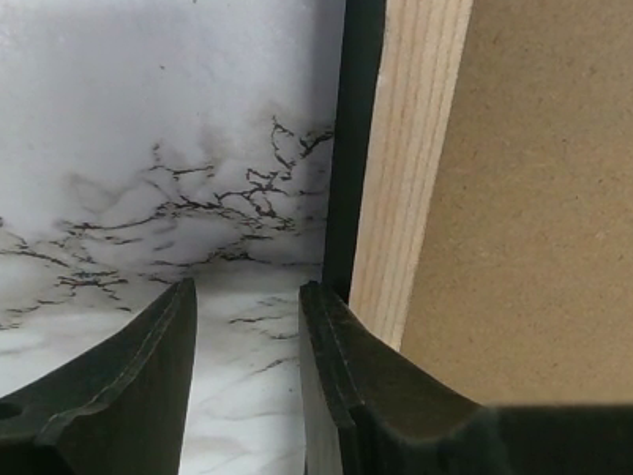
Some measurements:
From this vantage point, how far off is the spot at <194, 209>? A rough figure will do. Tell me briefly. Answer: The spot at <194, 209> appears at a camera distance of 13 cm.
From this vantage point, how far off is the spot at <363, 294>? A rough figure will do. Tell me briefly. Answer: The spot at <363, 294> appears at a camera distance of 13 cm.
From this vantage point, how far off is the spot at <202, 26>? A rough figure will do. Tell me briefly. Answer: The spot at <202, 26> appears at a camera distance of 11 cm.
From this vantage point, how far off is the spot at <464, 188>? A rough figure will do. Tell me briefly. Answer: The spot at <464, 188> appears at a camera distance of 14 cm.
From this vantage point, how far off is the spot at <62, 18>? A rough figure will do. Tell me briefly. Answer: The spot at <62, 18> appears at a camera distance of 10 cm.
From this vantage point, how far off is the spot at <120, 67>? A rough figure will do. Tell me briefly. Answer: The spot at <120, 67> appears at a camera distance of 11 cm.
